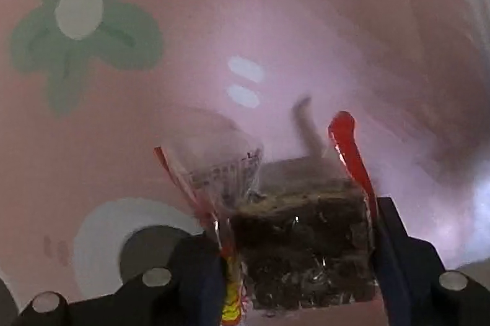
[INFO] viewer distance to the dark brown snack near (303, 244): 10.5 centimetres
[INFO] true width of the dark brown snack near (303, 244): 3.9 centimetres
